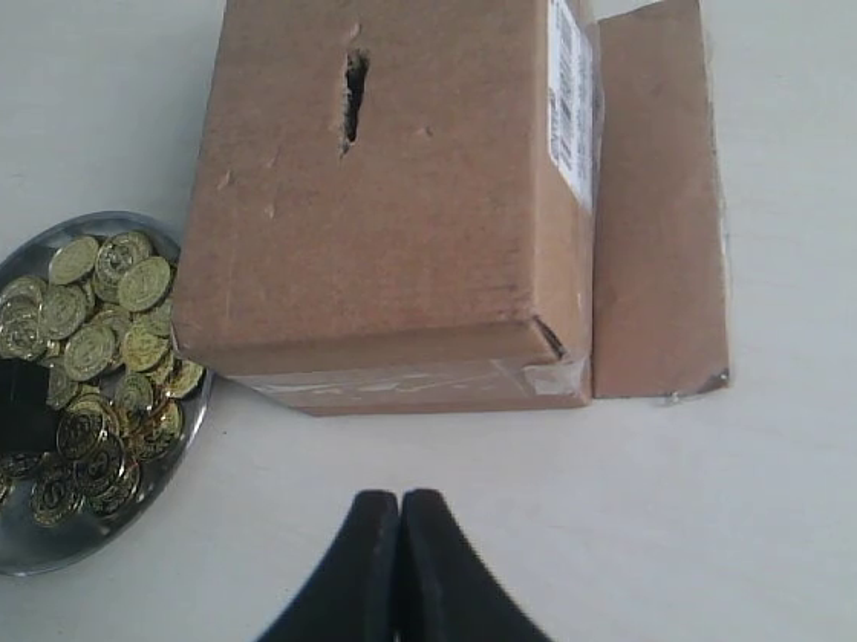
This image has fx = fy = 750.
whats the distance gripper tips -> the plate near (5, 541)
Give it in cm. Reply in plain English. 35.7 cm from the fingertips.
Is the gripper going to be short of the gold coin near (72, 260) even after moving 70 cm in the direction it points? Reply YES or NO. NO
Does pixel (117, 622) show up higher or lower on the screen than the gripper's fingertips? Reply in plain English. Pixel (117, 622) is lower in the picture.
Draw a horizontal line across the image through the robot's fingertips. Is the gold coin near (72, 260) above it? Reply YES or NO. YES.
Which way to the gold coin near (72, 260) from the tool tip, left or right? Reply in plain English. The gold coin near (72, 260)? left.
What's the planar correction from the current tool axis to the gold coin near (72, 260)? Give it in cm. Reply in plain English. Move the gripper 18.6 cm left and 4.2 cm down.
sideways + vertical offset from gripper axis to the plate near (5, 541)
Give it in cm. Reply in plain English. To center the plate near (5, 541) on the tool axis, the gripper moves 20.3 cm left and 17.0 cm down.
